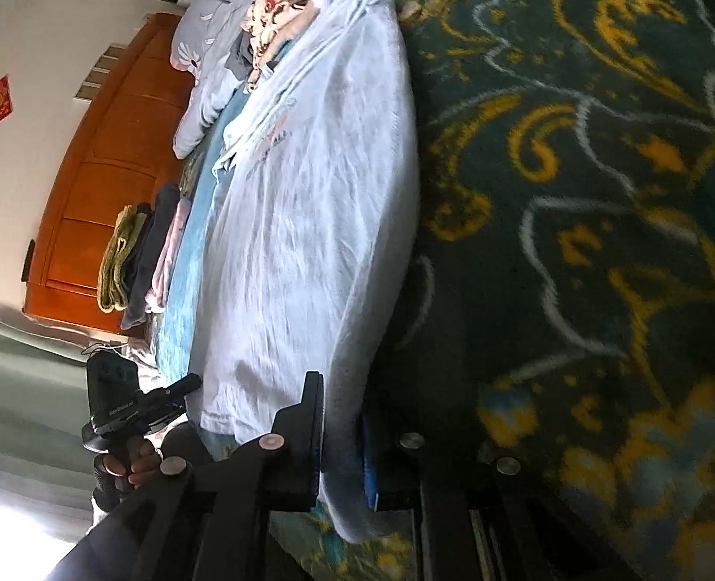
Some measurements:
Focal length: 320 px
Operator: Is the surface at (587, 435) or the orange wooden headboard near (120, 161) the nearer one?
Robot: the surface at (587, 435)
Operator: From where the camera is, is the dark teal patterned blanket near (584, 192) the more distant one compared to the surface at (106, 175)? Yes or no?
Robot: no
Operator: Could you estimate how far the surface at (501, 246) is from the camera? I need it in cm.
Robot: 8.6 cm
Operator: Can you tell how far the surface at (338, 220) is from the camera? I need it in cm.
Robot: 14.6 cm
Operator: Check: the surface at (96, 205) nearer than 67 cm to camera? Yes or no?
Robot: no
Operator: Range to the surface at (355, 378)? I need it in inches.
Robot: 4.1 in
